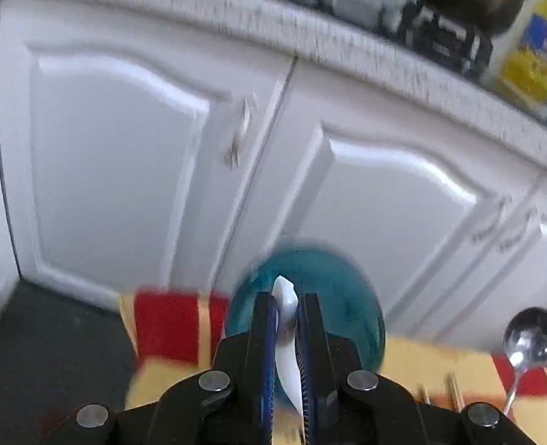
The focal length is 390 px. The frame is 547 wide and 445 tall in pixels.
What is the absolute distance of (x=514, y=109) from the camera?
48.7 centimetres

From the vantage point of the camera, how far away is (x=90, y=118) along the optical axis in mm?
525

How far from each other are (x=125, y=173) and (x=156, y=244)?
0.155 m

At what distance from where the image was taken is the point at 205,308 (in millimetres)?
401

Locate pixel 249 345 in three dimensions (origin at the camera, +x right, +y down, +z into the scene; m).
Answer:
(-0.006, 0.031, 0.095)

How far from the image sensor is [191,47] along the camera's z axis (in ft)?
1.489

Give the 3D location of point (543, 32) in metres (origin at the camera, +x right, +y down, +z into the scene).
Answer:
(0.693, -0.486, 0.745)

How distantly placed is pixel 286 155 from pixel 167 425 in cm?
50.6

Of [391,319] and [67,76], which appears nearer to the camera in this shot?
[67,76]

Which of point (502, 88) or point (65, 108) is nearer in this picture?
point (65, 108)

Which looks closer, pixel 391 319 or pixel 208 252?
pixel 208 252

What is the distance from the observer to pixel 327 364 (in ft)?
0.289

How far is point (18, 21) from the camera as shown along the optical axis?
42.0 centimetres

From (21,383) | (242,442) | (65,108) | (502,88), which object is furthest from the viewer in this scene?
(21,383)

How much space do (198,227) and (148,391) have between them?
368 millimetres

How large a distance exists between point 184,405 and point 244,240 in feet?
1.943

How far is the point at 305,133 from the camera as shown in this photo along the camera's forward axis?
1.736 feet

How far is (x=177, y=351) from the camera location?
1.164ft

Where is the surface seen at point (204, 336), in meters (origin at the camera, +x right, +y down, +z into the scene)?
(-0.069, 0.114, 0.376)

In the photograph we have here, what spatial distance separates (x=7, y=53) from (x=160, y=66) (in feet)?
0.850

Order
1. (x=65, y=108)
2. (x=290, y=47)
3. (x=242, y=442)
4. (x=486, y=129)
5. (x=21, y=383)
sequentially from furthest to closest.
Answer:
(x=21, y=383) → (x=65, y=108) → (x=486, y=129) → (x=290, y=47) → (x=242, y=442)

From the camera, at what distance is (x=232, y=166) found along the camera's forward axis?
22.43 inches

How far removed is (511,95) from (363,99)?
0.325 metres
